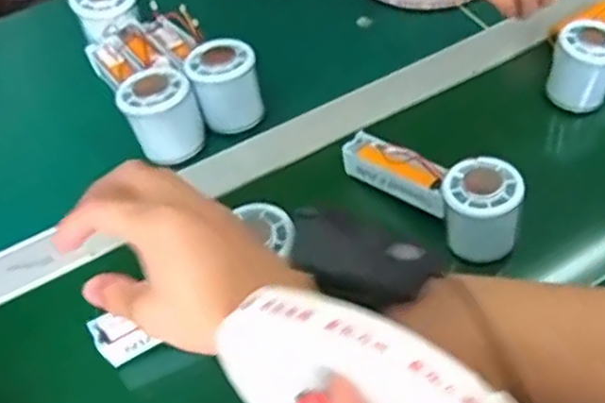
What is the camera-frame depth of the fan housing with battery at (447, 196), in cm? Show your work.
Edges: (343, 165), (524, 202)
True size parallel to the image plane ≈ 14.3 cm
Size in the image = √((524 − 343)² + (202 − 165)²) = 185 px
Focal length ≈ 710 px
Depth = focal length × true size / size in the image = 710 × 14.3 / 185 = 54.9 cm
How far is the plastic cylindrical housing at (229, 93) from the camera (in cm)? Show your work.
Edges: (225, 39), (226, 136)
True size parallel to the image plane ≈ 8.3 cm
Size in the image = √((226 − 225)² + (136 − 39)²) = 97 px
Depth = focal length × true size / size in the image = 710 × 8.3 / 97 = 60.8 cm
